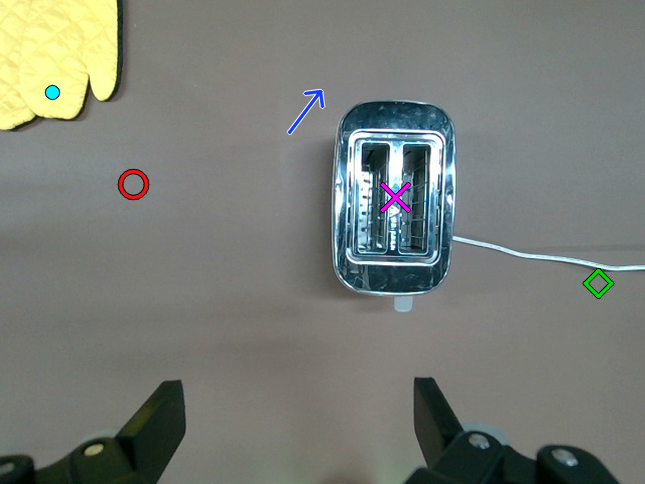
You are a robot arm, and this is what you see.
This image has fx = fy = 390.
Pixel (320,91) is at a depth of 673 mm.
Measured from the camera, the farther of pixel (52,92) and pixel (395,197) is pixel (52,92).
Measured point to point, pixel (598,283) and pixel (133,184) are 836 mm apart.
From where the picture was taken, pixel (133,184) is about 684 mm away.
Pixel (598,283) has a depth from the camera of 679 mm.
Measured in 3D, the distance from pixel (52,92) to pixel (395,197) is 603 mm.
